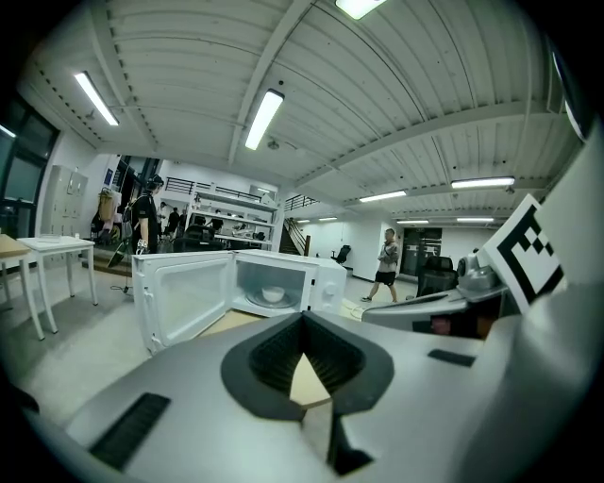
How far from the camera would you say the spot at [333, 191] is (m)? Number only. 4.34
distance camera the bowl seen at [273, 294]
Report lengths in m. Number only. 0.58
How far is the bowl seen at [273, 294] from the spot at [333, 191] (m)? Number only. 4.32
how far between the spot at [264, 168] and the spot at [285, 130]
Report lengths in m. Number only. 1.51
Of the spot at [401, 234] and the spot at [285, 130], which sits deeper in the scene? spot at [401, 234]
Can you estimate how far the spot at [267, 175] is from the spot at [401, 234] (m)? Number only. 5.62
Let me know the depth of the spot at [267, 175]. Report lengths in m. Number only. 3.60
